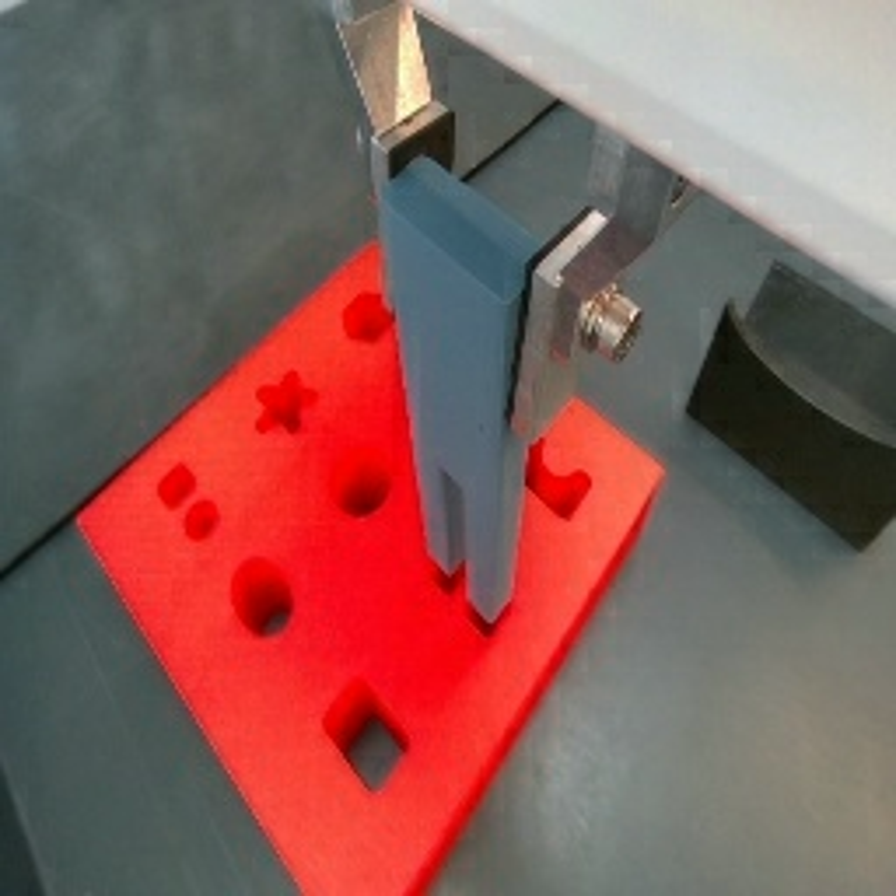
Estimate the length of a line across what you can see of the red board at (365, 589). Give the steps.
Real span ~ 23.0 cm
Edge pixels: (163, 437), (526, 711)
Span in the image = sqrt((526 - 163)**2 + (711 - 437)**2) = 455 px
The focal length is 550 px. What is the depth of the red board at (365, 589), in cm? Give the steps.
Depth = focal length * real span / span in the image = 550 * 23.0 / 455 = 27.8 cm
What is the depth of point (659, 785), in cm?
26.9
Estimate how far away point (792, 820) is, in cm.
26.0
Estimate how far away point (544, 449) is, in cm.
30.0
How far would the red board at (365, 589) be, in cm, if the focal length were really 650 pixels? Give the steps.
Depth = focal length * real span / span in the image = 650 * 23.0 / 455 = 32.9 cm
